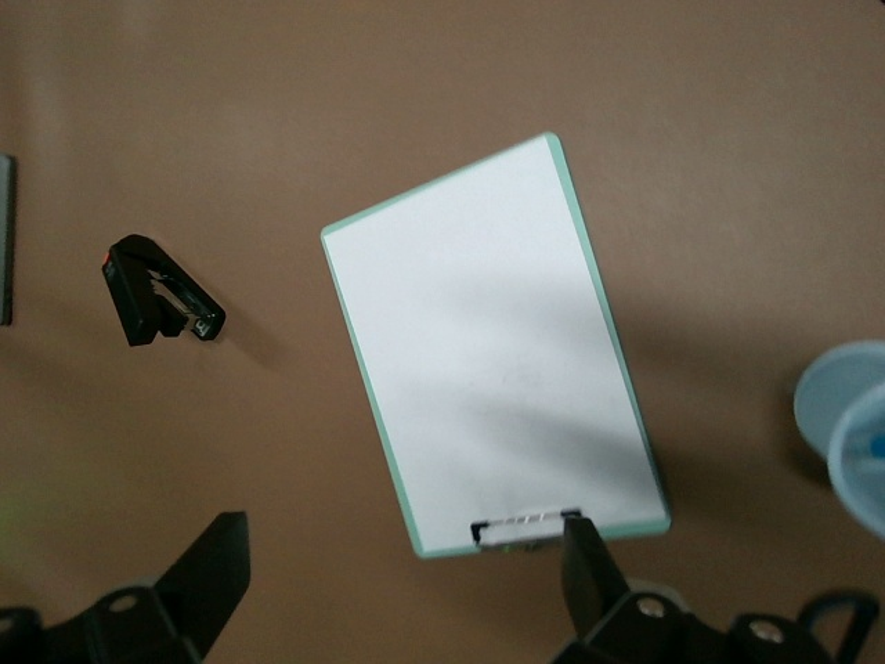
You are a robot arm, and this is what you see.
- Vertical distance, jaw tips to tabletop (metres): 0.271
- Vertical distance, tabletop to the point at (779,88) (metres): 0.000
